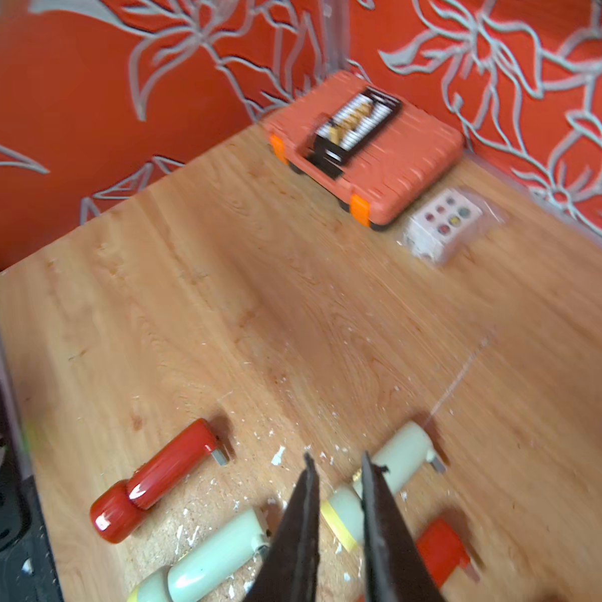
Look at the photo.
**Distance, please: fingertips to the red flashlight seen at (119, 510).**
13.4 inches

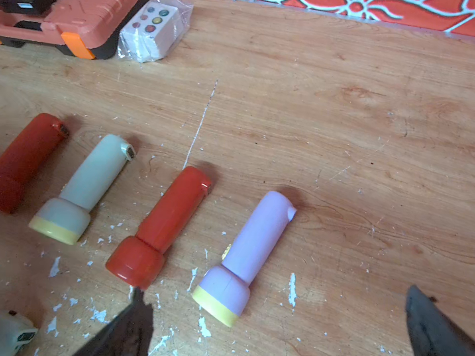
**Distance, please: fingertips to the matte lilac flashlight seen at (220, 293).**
6.1 inches

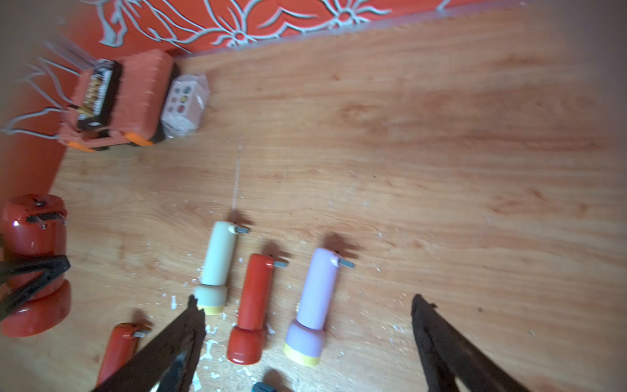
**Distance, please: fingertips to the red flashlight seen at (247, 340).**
9.2 inches

